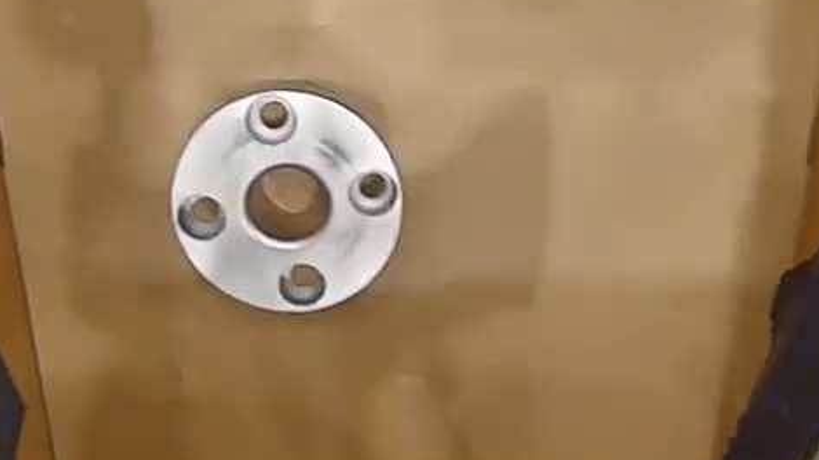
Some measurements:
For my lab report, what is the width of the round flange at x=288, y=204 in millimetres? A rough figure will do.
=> roughly 56 mm
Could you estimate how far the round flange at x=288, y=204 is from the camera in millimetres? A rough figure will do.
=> roughly 208 mm
